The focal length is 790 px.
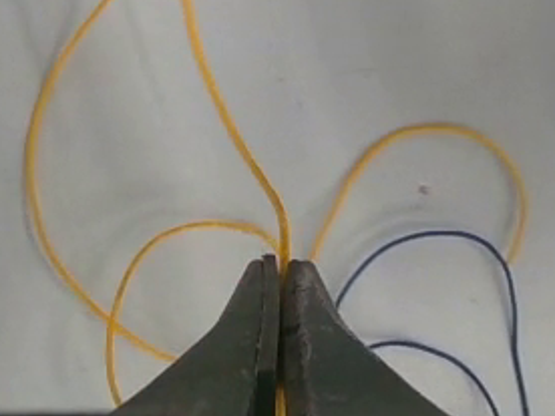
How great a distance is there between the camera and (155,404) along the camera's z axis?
84 millimetres

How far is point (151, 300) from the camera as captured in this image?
0.270m

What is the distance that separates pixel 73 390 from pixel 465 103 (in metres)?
0.177

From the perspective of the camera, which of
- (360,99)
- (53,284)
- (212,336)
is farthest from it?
(360,99)

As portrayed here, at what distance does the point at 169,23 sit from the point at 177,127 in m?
0.036

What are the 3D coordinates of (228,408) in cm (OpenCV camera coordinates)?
(-0.5, 2.1, 8.3)

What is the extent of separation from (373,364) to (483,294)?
0.716 ft

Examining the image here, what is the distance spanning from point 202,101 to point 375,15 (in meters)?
0.074

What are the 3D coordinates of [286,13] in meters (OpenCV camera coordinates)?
(0.003, -0.071, 0.282)

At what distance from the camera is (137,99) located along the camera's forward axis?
268 millimetres

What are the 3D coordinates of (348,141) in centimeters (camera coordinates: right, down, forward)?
(2.6, -2.5, 28.9)

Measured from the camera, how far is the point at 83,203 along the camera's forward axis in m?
0.263

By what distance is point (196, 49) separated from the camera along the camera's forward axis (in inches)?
10.76

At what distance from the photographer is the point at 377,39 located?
0.957 feet

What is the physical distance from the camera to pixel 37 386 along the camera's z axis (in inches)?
10.22

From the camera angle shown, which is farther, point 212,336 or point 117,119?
point 117,119

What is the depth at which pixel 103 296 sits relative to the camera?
265 millimetres

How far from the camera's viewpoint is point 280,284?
136 mm

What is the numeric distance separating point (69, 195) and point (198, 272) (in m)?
0.051

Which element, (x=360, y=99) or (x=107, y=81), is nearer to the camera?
(x=107, y=81)

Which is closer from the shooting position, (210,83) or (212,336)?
(212,336)

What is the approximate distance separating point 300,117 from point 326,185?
0.087ft

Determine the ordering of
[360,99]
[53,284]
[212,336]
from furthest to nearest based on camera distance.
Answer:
[360,99]
[53,284]
[212,336]
